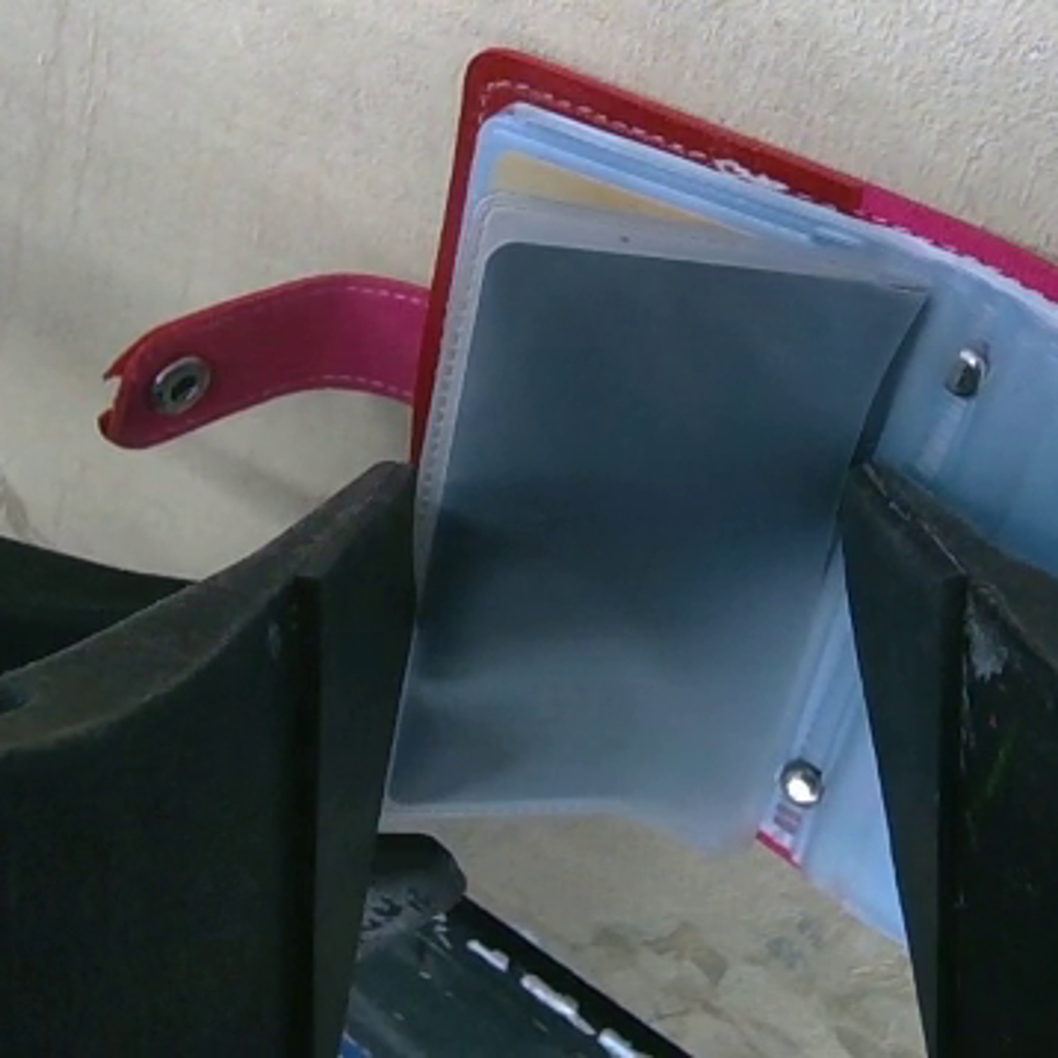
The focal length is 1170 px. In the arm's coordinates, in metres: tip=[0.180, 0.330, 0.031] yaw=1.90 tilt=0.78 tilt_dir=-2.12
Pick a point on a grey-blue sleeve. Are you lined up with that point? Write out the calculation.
Grey-blue sleeve: at (651, 530)
Spot straight below the gripper: (631, 487)
Offset right in the picture ~ 0.007 m
Offset up in the picture ~ -0.002 m
Picture right, in the arm's axes = (cos(yaw), sin(yaw)) = (cos(1.90), sin(1.90)) = (-0.323, 0.946)
Picture up, in the arm's axes = (-sin(yaw), cos(yaw)) = (-0.946, -0.323)
Move = offset right * picture right + offset up * picture up = 0.007 * (-0.323, 0.946) + (-0.002) * (-0.946, -0.323) = (0.000, 0.007) m
Target = tip + move = (0.180, 0.330) + (0.000, 0.007) = (0.180, 0.337) m
Distance to move = sqrt(0.000**2 + 0.007**2) = 0.007 m
Lined up (within 0.02 m)? 0.007 < 0.02, so yes
